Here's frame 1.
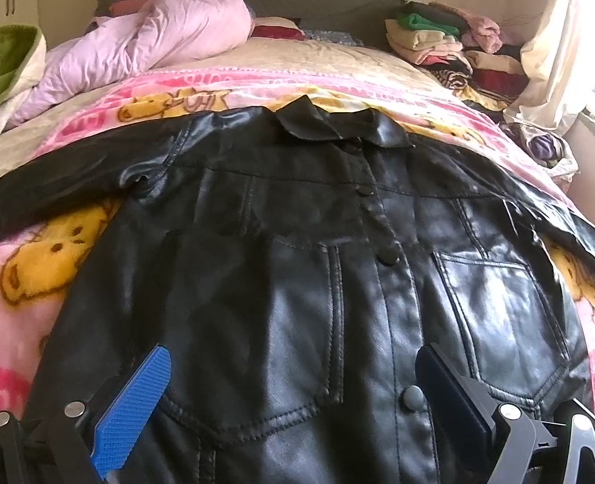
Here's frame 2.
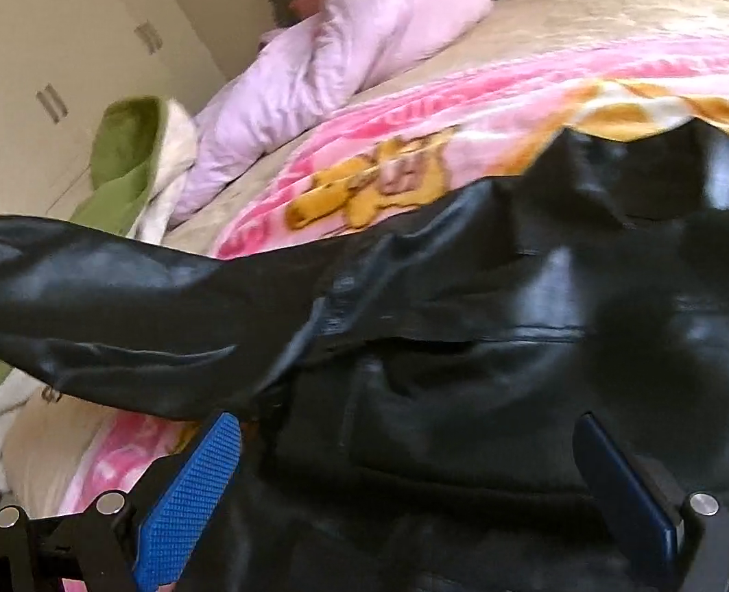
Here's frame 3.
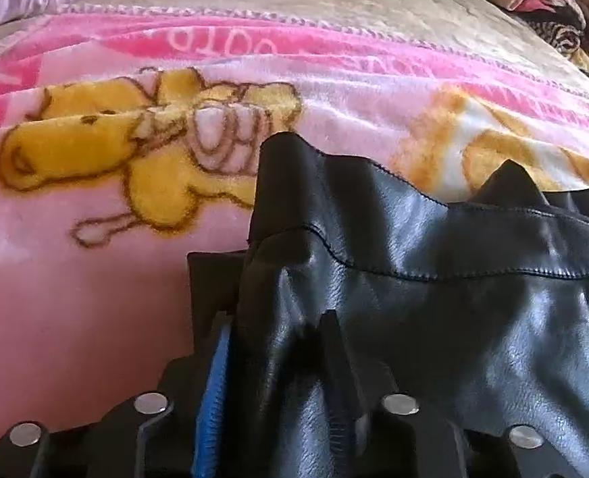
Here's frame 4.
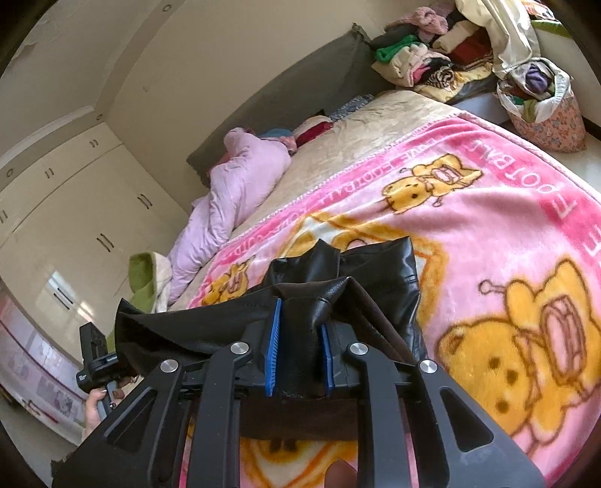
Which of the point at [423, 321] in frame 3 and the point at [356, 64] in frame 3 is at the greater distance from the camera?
the point at [356, 64] in frame 3
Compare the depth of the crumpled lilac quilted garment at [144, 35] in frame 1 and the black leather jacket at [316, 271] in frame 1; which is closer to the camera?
the black leather jacket
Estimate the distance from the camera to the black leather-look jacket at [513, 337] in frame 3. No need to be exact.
0.14m
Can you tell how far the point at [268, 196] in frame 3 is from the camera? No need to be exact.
0.14m
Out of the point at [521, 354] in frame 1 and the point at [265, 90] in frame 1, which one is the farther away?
the point at [265, 90] in frame 1
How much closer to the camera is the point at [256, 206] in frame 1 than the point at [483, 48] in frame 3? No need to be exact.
0.38m
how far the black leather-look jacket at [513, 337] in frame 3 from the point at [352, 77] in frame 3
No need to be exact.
0.28m
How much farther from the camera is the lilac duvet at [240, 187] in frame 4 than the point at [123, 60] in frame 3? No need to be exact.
0.72m
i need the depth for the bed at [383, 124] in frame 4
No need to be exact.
0.86m
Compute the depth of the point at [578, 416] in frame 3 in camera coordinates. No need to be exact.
0.12m
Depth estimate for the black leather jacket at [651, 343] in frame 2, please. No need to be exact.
0.17m
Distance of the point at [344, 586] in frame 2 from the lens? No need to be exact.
0.16m
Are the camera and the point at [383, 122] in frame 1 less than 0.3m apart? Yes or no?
no
